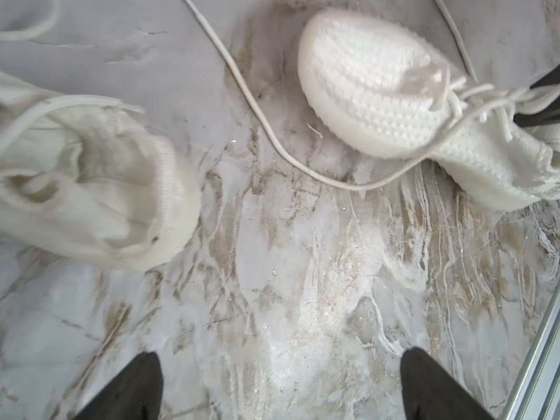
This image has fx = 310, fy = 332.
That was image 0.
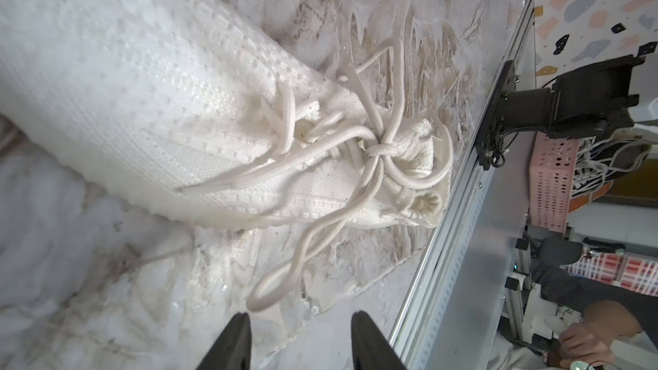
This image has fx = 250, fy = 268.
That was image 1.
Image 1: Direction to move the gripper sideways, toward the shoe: left.
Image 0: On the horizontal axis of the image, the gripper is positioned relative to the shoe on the left.
